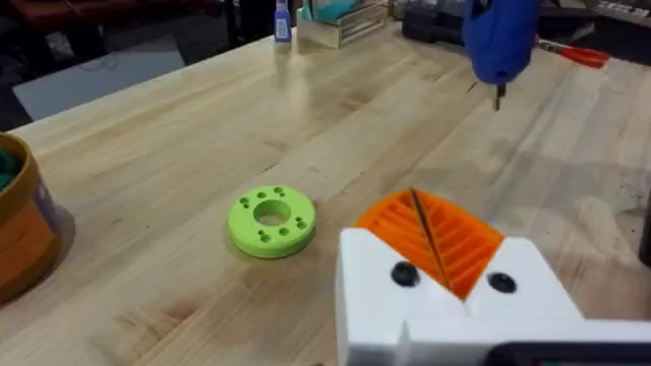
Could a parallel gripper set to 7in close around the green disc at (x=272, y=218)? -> Yes
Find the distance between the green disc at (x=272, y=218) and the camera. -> Maybe 0.396m.
